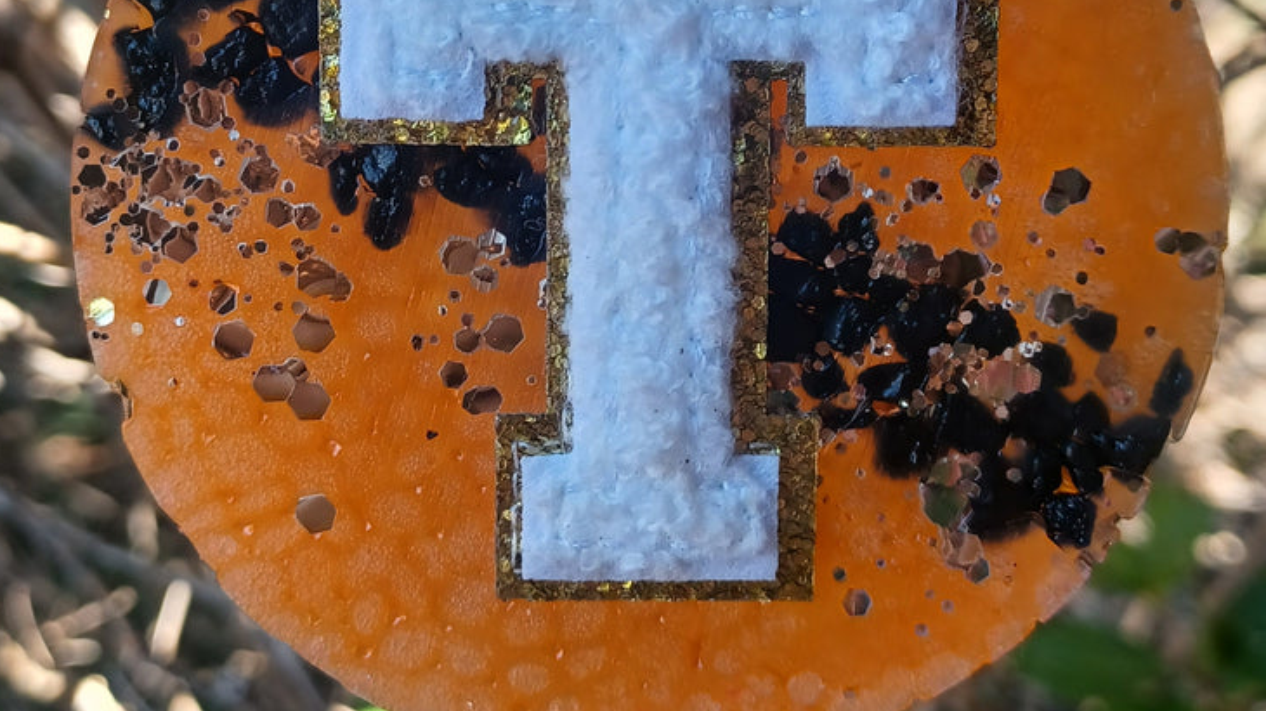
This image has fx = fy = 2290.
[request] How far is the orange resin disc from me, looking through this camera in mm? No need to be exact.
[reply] 162 mm
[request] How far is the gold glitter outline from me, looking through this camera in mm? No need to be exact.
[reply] 161 mm
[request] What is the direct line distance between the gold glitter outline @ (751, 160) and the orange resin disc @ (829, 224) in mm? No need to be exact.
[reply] 7 mm
